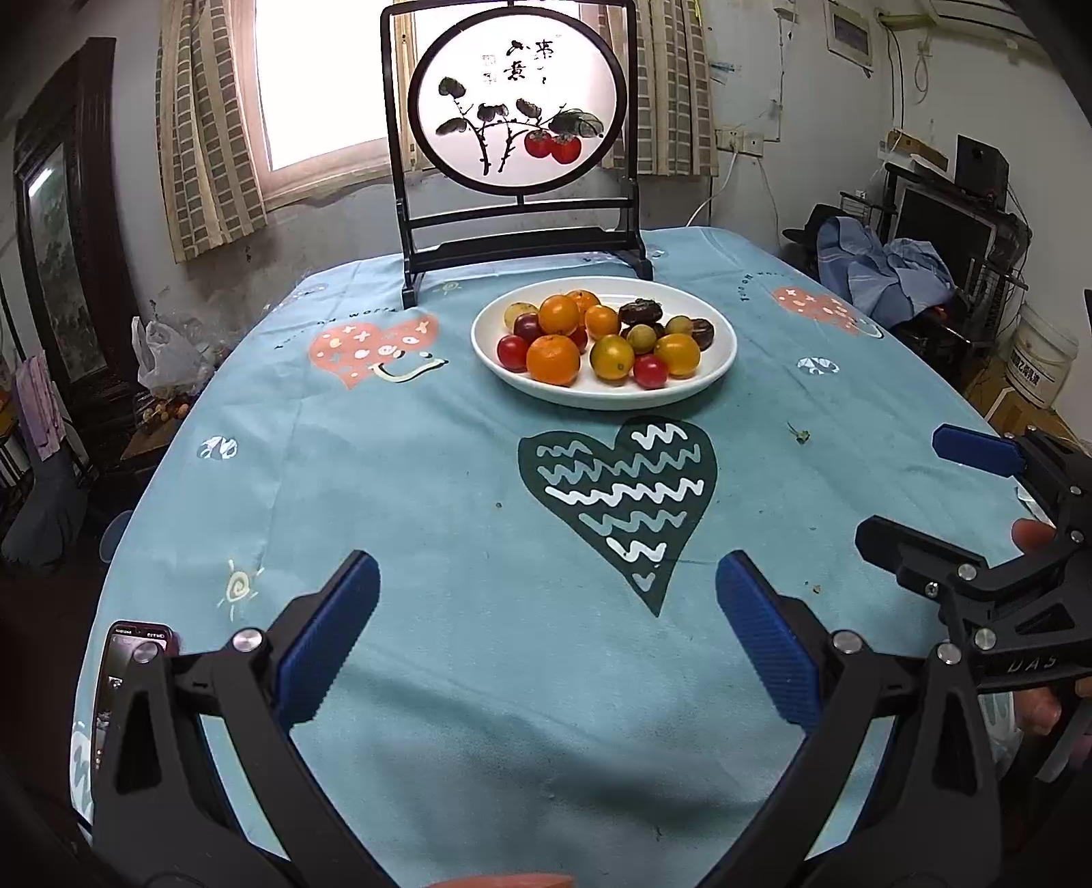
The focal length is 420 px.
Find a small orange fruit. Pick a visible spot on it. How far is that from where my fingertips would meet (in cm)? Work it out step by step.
Where the fingertips would meet: pixel (545, 542), depth ~ 13.1 cm
Small orange fruit: pixel (551, 356), depth ~ 33.7 cm
Forward = object depth - fingertip depth = 33.7 - 13.1 = 20.6 cm
Right of the fingertips ~ 0.5 cm
Down from the fingertips ~ -9.7 cm
Total distance = sqrt(forward**2 + right**2 + down**2) = sqrt(20.6**2 + 0.5**2 + (-9.7)**2) = 22.8 cm
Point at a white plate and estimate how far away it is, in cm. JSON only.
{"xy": [623, 291], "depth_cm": 48.1}
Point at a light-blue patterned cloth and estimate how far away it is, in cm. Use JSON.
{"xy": [513, 716], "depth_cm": 16.3}
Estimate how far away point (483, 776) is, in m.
0.139
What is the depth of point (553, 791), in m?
0.132
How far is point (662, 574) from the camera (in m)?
0.225
